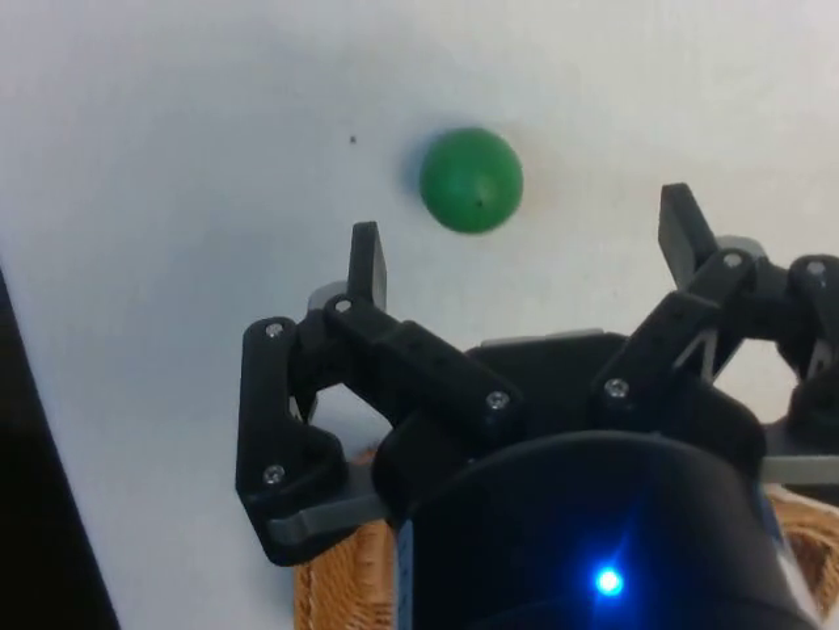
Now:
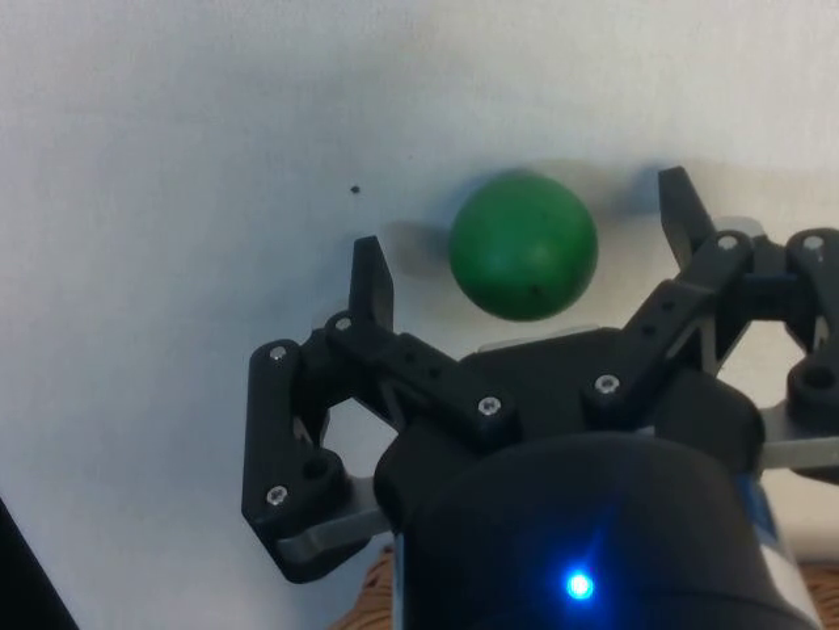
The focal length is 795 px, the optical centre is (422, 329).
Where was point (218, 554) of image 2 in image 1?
[218, 457]
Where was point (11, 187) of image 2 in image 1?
[99, 127]
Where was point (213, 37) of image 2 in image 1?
[262, 23]
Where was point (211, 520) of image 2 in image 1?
[216, 423]
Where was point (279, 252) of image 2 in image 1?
[294, 187]
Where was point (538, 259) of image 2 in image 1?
[481, 181]
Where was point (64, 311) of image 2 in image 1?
[124, 231]
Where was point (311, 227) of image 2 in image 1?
[319, 168]
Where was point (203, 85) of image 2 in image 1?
[252, 57]
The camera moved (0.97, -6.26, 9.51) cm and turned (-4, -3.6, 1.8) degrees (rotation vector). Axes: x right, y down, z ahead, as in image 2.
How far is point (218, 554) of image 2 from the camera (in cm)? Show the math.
Match in image 1: (218, 457)
Lens distortion: small
Corrected for the turn = (218, 457) rotated by (4, 3.6, -1.8) degrees = (275, 405)
Disparity in y = 405 - 554 = -149 px
Pixels from centre = 405 - 329 = 76 px
Depth = (focal length * move down - pixels from centre * move ahead) / disparity = (795 * (-6.26) - 76 * 9.51) / (-149) = (-4976.7 - 722.76) / (-149) = -5699.46 / (-149) = 38.3 cm
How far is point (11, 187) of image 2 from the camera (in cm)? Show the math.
Match in image 1: (99, 127)
Lens distortion: small
Corrected for the turn = (99, 127) rotated by (4, 3.6, -1.8) degrees = (143, 82)
Disparity in x = 143 - 11 = 132 px
Pixels from centre = 143 - 422 = -279 px
Depth = (focal length * move right - pixels from centre * move ahead) / disparity = (795 * 0.97 - (-279) * 9.51) / 132 = (771.15 - (-2653.29)) / 132 = 3424.44 / 132 = 25.9 cm
